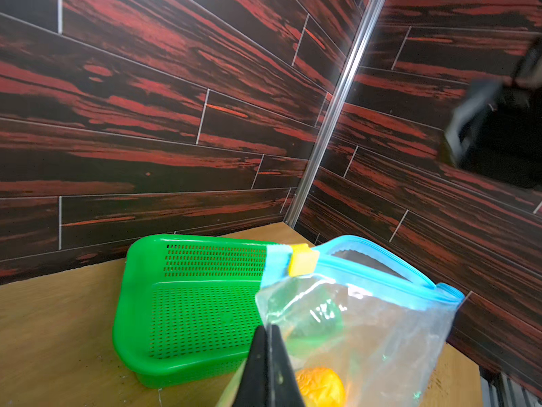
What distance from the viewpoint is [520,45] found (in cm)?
55.2

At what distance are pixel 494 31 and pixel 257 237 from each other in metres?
0.803

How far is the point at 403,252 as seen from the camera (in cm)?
73.1

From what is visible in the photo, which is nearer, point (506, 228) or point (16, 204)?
point (16, 204)

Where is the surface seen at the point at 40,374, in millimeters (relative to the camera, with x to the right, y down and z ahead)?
(-301, 209, 282)

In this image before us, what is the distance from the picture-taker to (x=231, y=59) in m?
0.479

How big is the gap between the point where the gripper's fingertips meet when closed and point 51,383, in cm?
37.3

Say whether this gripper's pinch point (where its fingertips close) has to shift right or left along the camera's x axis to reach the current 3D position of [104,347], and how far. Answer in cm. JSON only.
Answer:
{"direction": "left", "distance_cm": 25.1}

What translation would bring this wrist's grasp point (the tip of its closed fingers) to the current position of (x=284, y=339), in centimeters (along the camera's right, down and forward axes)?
(1.1, 1.8, 3.0)

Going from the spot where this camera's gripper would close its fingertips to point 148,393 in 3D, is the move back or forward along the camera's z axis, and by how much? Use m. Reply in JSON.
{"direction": "forward", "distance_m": 0.212}

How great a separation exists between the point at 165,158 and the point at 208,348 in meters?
0.350

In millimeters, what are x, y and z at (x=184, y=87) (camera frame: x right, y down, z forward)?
(-166, -207, 431)

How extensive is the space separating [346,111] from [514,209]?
51.7 centimetres

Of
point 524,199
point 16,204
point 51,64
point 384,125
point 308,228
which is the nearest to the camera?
point 51,64

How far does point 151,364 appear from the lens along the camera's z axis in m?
0.251

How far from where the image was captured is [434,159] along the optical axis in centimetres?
66.8

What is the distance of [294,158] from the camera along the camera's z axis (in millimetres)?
839

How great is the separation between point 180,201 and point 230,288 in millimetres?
228

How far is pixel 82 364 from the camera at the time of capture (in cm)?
30.7

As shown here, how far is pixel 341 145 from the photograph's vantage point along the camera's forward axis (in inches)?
32.87

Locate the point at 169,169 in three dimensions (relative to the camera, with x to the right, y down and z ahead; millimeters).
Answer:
(-221, -69, 488)

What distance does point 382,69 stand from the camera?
2.424ft

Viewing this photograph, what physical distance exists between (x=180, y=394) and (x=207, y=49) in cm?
54.3

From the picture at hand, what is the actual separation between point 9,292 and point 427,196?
3.131 feet

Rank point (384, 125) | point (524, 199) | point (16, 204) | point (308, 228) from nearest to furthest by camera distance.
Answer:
point (16, 204) → point (524, 199) → point (384, 125) → point (308, 228)

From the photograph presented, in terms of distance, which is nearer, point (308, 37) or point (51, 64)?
point (51, 64)

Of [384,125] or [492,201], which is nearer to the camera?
[492,201]
